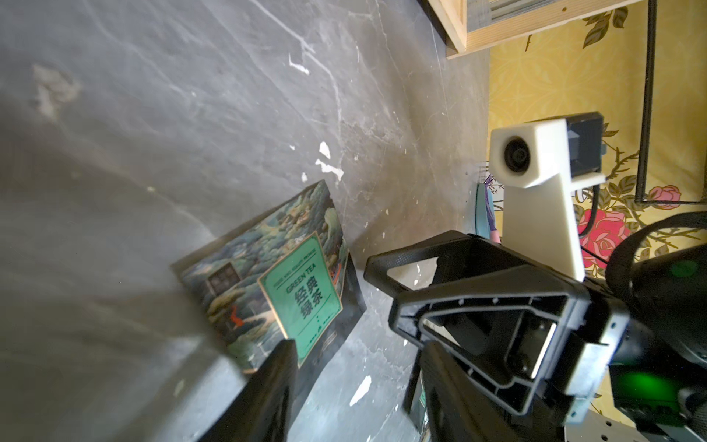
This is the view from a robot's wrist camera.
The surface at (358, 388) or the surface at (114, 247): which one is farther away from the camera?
the surface at (358, 388)
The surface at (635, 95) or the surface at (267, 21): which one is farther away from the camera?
the surface at (635, 95)
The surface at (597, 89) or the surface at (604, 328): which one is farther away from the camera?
the surface at (597, 89)
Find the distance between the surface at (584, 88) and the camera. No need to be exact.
566 millimeters
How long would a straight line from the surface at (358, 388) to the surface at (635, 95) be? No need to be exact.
768 millimeters
